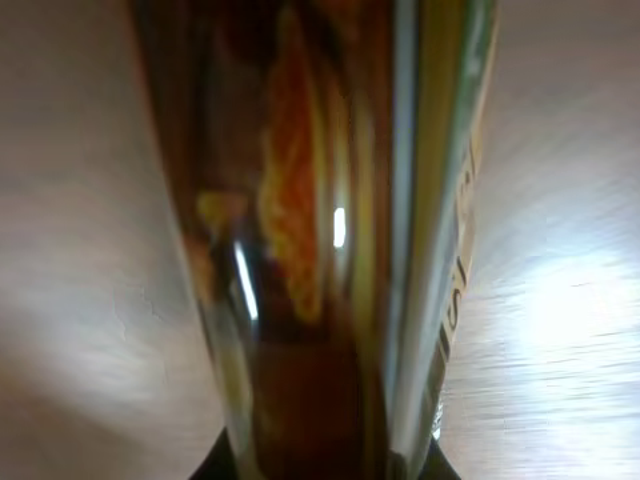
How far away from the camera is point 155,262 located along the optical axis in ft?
0.621

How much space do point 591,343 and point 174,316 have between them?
0.186 metres

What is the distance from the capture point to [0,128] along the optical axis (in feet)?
0.561

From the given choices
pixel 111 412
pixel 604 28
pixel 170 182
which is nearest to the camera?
pixel 604 28

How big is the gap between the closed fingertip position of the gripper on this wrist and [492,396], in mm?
139

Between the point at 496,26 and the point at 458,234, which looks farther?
the point at 458,234

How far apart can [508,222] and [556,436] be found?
0.120 m

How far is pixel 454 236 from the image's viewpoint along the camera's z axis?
6.63 inches

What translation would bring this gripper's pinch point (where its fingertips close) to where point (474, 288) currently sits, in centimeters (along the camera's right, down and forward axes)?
(6.2, -1.4, 8.4)

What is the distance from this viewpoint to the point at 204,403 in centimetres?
22.1

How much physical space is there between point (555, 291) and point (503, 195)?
49 millimetres

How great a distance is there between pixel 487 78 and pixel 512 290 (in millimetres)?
86

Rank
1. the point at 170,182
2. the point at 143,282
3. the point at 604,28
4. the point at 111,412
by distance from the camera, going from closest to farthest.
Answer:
the point at 604,28, the point at 170,182, the point at 143,282, the point at 111,412

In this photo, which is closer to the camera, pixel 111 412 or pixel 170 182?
pixel 170 182

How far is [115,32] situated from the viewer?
0.152 meters

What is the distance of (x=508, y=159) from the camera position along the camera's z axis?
15.7 centimetres

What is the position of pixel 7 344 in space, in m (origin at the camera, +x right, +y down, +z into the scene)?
(-0.156, 0.052, 0.218)

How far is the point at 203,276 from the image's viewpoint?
0.189 metres

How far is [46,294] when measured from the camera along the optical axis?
202 mm

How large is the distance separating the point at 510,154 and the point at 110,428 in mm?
240

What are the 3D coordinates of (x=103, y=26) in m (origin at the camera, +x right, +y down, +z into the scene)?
(-0.076, -0.075, 0.152)

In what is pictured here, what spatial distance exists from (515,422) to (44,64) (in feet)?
0.828

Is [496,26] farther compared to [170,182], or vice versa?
[170,182]

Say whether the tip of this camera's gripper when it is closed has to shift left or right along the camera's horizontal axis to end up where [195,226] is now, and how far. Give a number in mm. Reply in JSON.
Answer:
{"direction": "left", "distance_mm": 53}

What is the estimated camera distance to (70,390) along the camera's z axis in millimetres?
227

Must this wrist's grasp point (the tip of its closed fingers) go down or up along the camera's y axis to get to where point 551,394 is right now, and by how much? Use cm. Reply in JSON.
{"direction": "down", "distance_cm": 3.7}

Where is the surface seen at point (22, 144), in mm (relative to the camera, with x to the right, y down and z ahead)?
(-118, -38, 173)
